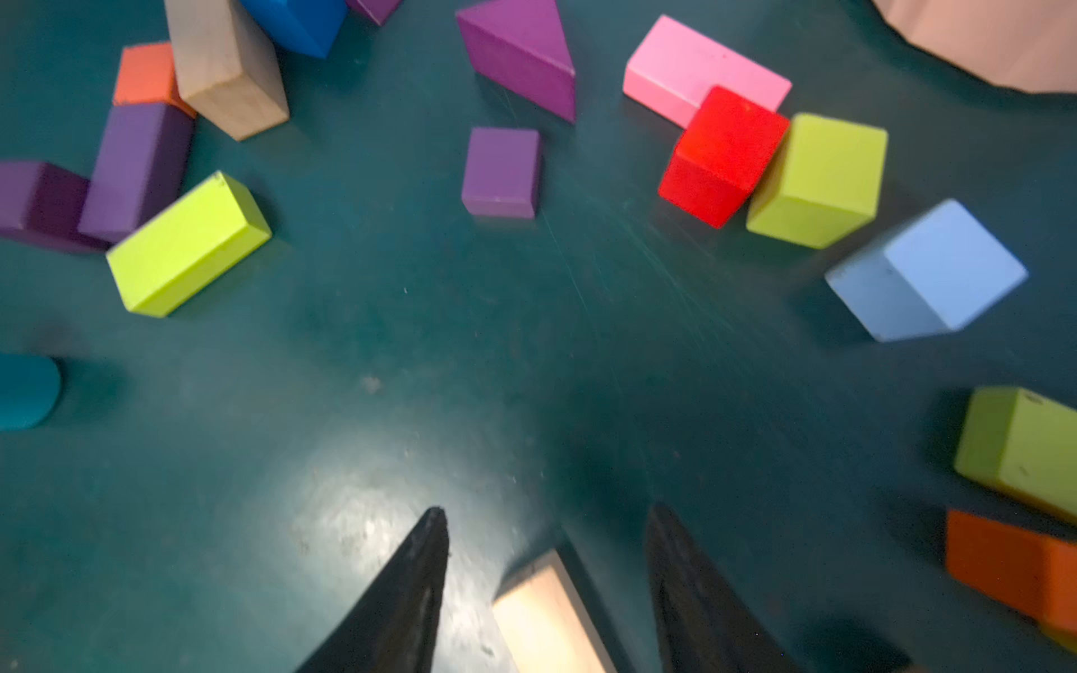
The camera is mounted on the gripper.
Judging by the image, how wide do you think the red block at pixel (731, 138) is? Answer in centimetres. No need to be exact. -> Around 3 cm across.
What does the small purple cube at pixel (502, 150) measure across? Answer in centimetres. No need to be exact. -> 3 cm, roughly.
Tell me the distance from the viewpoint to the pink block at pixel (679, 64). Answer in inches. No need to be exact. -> Its depth is about 6 in.
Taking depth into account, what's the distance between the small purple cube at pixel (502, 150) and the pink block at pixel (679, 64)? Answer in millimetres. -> My estimate is 81 mm.
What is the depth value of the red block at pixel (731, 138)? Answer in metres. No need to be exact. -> Close to 0.13 m.
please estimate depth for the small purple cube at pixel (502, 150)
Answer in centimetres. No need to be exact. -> Roughly 16 cm.
